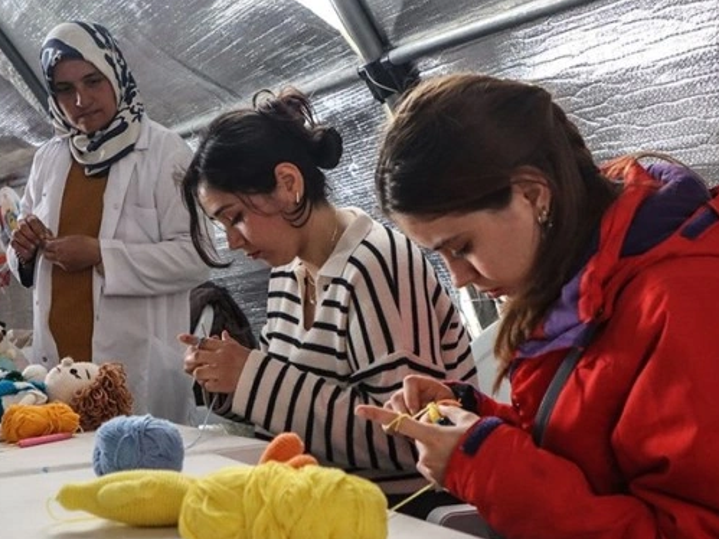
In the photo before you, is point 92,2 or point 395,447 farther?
point 92,2

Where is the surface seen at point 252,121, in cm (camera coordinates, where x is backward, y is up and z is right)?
(-139, 22, -16)

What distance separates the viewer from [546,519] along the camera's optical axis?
80cm

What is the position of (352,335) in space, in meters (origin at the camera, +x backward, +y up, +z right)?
(-1.31, -0.09, -0.01)

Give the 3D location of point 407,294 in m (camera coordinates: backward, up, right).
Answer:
(-1.32, -0.04, 0.07)

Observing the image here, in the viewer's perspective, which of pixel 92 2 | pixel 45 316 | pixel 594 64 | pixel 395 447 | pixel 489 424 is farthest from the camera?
pixel 92 2

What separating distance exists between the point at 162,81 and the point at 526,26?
4.61ft

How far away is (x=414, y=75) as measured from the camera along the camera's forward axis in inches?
78.3

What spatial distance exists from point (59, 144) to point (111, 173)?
0.62ft

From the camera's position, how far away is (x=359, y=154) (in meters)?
2.23

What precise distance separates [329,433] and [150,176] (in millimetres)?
957

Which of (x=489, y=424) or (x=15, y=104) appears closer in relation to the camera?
(x=489, y=424)

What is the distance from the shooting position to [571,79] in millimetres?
1643

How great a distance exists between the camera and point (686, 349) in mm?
756

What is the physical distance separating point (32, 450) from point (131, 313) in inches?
25.9

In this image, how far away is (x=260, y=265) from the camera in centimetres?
269

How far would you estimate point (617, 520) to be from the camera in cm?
78

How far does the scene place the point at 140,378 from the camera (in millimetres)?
2005

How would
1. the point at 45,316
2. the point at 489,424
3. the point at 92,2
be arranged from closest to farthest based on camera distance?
the point at 489,424 → the point at 45,316 → the point at 92,2

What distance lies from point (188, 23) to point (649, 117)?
1422 mm

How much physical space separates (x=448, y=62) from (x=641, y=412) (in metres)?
1.23

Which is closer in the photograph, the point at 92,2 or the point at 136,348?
the point at 136,348

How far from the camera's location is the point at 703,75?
1.43 m
